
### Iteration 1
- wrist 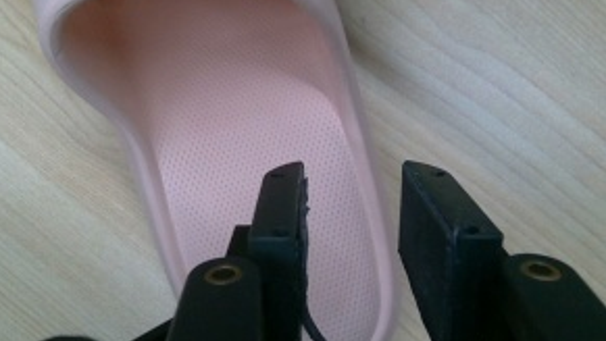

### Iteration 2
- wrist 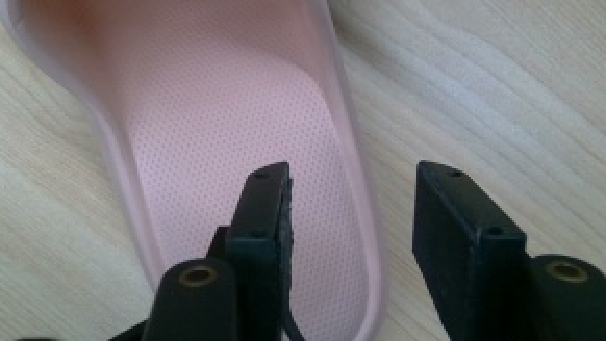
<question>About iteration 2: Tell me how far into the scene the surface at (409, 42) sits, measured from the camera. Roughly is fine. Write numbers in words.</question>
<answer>eight inches</answer>

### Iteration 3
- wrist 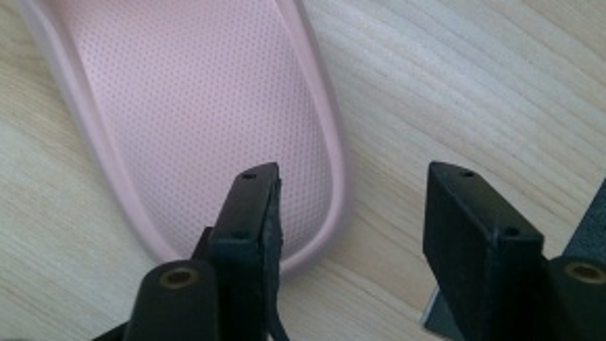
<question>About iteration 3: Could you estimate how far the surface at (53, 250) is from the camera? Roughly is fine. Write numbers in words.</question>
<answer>seven inches</answer>
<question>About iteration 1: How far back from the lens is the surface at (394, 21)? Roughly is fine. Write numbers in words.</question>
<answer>eight inches</answer>
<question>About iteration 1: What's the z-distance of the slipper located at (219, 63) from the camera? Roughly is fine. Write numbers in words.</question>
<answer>seven inches</answer>
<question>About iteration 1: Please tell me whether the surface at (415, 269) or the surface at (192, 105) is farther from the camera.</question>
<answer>the surface at (192, 105)</answer>
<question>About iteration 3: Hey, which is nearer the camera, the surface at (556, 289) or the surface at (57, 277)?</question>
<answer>the surface at (556, 289)</answer>
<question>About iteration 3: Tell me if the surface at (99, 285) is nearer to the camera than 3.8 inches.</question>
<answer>no</answer>
